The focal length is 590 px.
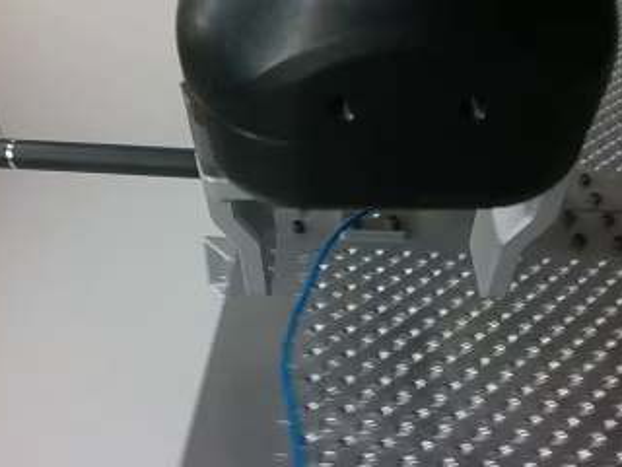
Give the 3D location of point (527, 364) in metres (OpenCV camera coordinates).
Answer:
(0.128, 0.078, 0.343)

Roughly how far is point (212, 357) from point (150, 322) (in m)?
0.069

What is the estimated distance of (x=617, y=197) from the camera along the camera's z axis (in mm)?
490

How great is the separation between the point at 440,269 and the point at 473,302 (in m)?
0.037

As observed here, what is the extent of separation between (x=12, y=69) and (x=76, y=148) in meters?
1.313

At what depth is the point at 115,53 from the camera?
159.8cm

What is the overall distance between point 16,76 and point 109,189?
1.391 metres

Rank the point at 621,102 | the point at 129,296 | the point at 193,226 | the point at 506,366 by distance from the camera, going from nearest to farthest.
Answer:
the point at 506,366, the point at 129,296, the point at 193,226, the point at 621,102

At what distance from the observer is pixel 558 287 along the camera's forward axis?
0.398 metres

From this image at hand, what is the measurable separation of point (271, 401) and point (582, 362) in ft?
0.606

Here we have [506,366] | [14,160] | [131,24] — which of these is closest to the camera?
[506,366]

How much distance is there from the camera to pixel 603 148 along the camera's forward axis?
557mm

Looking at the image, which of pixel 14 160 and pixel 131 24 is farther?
pixel 131 24

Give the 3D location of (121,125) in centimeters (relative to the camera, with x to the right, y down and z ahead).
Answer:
(-54.1, -30.8, 172.8)

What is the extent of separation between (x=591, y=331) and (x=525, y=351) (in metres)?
0.050

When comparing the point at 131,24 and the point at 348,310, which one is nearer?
the point at 348,310

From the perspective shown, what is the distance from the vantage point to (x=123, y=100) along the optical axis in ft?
5.498

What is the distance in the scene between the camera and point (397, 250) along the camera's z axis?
17.00 inches

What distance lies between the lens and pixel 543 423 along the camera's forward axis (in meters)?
0.310

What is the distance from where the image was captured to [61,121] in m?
1.767

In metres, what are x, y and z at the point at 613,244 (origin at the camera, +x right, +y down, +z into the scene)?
(0.227, 0.008, 0.438)

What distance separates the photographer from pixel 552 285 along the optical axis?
40.0 cm

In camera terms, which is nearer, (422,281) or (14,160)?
(422,281)
